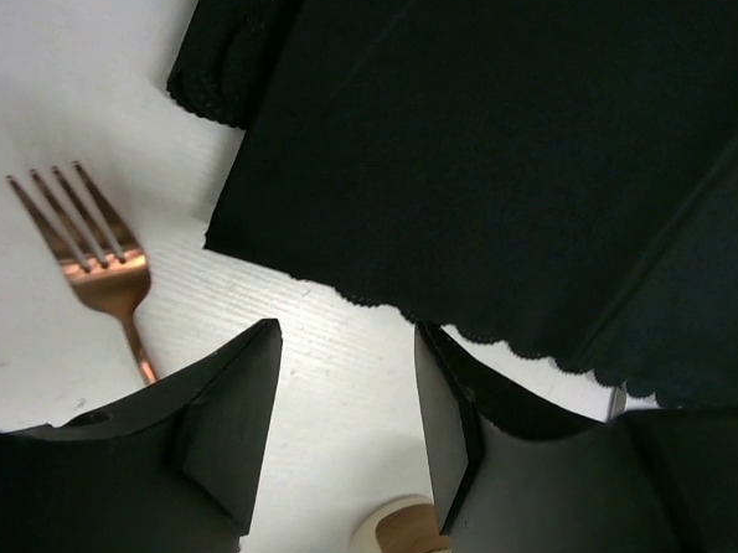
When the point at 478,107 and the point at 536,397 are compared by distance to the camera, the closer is the point at 536,397.
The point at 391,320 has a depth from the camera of 227 millimetres.
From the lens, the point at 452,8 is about 171 millimetres away.
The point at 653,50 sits 206 millimetres from the camera.
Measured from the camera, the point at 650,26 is 201 millimetres away.
